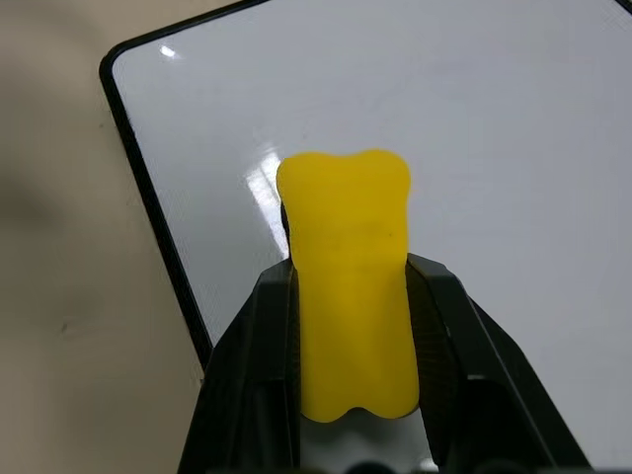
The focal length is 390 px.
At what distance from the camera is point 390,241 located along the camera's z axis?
95 millimetres

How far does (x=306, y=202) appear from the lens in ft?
0.320

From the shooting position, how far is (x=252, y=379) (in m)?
0.061

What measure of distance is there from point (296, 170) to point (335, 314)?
38 mm

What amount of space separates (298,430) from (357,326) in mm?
26

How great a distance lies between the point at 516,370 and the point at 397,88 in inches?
4.26

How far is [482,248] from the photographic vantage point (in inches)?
4.61

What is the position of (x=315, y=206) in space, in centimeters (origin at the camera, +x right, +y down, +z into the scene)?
(0.1, -0.7, 9.7)

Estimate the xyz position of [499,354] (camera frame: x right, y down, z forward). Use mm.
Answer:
(31, 20, 64)

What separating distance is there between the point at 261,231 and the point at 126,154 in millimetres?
52

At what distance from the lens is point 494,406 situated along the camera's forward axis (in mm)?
62

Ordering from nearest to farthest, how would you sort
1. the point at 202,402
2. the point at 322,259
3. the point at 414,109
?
the point at 202,402
the point at 322,259
the point at 414,109

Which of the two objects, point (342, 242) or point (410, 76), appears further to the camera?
point (410, 76)

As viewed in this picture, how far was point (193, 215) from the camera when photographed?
0.119 metres

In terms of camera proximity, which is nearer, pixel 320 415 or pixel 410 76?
pixel 320 415

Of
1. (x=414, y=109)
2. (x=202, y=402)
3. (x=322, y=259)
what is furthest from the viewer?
(x=414, y=109)

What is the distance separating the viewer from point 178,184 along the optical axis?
0.403ft

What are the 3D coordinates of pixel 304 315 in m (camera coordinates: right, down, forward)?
(-0.001, 0.018, 0.088)

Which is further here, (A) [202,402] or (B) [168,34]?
(B) [168,34]

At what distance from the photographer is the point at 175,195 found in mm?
121

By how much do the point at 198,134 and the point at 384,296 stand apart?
0.272 ft

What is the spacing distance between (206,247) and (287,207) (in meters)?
0.032

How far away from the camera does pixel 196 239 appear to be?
116 mm
